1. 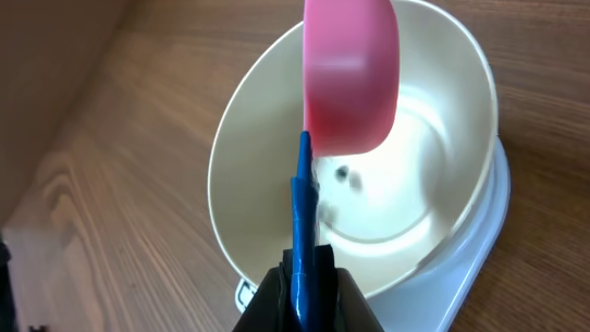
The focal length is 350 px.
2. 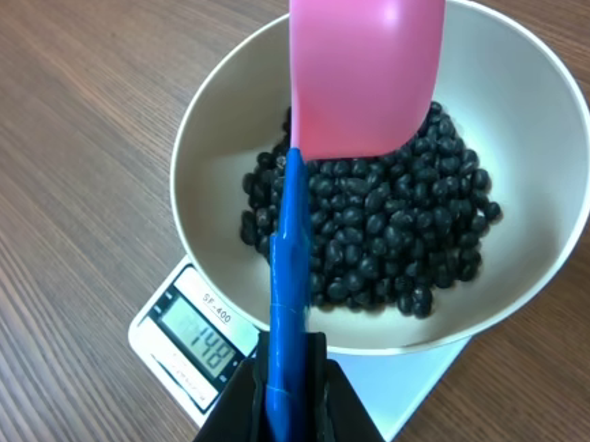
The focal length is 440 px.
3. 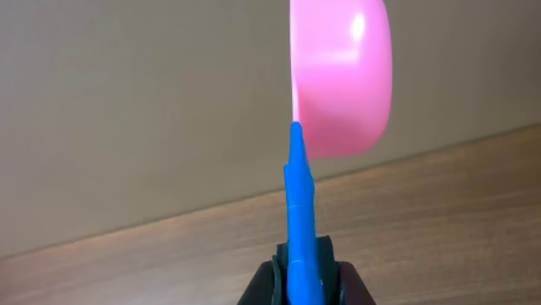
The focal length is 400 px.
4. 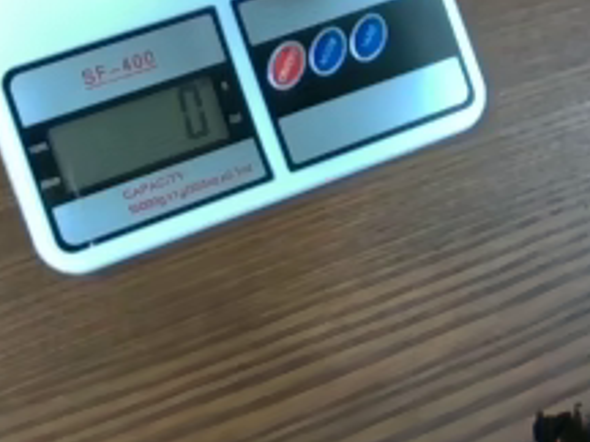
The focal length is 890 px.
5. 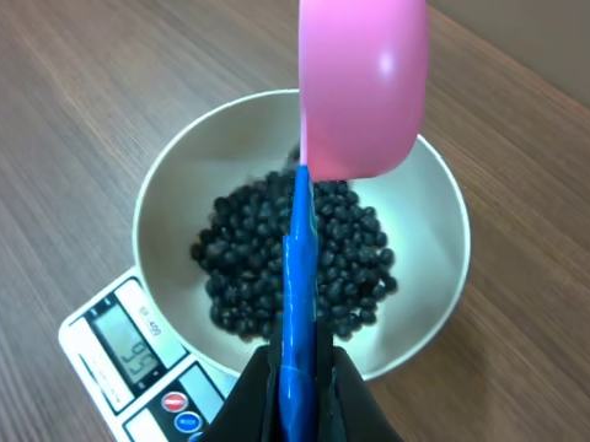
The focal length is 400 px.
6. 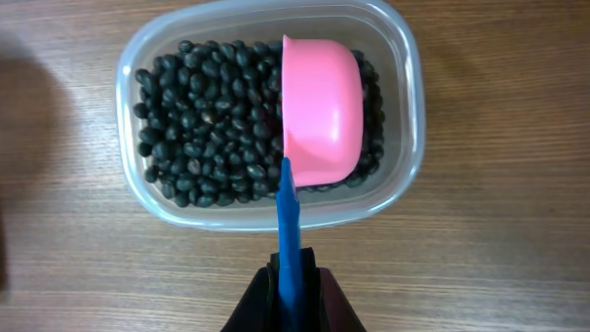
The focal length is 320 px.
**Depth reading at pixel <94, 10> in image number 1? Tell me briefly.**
Around 74.0 cm.

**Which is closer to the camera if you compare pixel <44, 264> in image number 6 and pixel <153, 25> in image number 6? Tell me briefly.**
pixel <153, 25> in image number 6

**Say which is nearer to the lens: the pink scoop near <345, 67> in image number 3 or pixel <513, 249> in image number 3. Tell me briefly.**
Going with the pink scoop near <345, 67> in image number 3.

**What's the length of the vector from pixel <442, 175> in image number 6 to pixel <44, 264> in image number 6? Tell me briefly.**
About 32.2 cm.

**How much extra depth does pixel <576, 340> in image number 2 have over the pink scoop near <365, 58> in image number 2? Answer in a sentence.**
It's 12.1 cm farther away.

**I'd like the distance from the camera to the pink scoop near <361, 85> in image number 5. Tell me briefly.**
Roughly 11.1 cm from the viewpoint.

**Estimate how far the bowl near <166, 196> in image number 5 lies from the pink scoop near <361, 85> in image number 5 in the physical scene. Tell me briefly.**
approx 14.6 cm

